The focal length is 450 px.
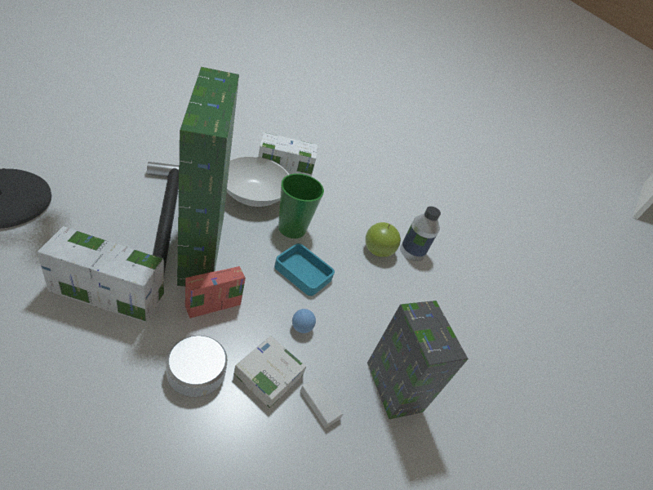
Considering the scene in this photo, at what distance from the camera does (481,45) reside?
2174mm

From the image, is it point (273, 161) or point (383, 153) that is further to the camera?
point (383, 153)

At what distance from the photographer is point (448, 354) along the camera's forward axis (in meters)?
0.60

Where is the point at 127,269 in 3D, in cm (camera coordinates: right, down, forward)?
(-29.0, 3.5, 66.1)

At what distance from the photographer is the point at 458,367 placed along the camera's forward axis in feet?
2.02

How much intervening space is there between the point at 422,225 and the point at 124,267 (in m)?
0.55

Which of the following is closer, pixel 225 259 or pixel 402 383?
pixel 402 383

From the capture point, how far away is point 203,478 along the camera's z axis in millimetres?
574

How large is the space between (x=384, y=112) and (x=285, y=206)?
70.7 centimetres

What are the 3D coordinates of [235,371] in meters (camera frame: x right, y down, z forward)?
(-0.136, 0.189, 0.674)

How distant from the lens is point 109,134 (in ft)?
3.34

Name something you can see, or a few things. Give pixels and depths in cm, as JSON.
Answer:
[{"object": "box", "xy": [204, 171], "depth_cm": 61.0}]

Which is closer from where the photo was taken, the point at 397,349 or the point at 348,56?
the point at 397,349

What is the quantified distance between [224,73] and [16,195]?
444 millimetres

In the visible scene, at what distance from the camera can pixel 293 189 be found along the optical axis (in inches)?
35.84

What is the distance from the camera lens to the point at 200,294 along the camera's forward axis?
27.59 inches

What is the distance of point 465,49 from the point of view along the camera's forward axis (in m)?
2.07

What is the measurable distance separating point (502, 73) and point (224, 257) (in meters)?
1.64
